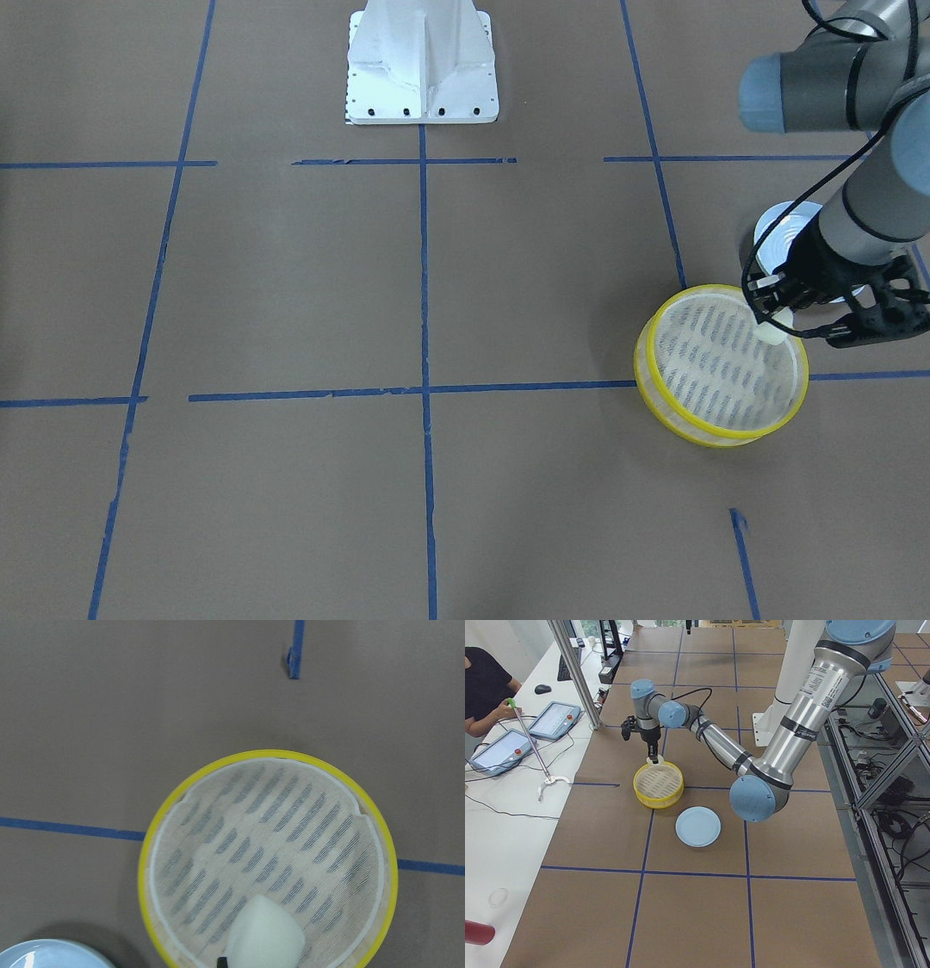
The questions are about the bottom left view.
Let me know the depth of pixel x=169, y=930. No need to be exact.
33 cm
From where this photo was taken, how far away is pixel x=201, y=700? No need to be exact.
36 cm
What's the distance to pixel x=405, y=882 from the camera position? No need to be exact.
34 cm
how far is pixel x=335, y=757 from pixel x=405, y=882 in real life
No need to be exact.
15 cm
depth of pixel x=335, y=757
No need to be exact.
35 cm
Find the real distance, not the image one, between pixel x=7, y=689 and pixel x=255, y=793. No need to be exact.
30 cm
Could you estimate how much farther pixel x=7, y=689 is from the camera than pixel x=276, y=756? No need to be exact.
7 cm
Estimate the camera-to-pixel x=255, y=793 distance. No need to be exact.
33 cm
